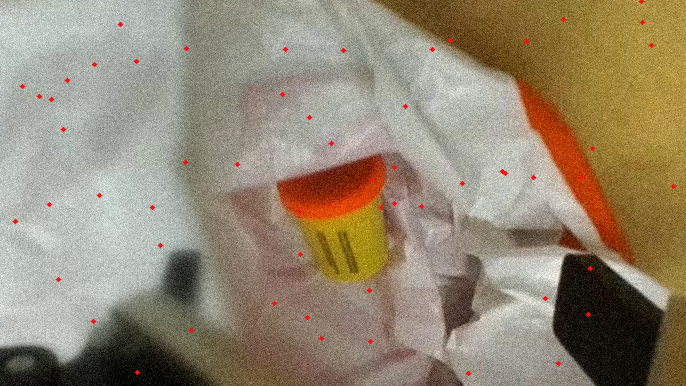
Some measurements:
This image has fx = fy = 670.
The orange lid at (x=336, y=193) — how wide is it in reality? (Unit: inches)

0.9

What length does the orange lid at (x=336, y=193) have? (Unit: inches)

1.9

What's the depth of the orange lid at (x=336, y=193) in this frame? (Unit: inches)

11.8

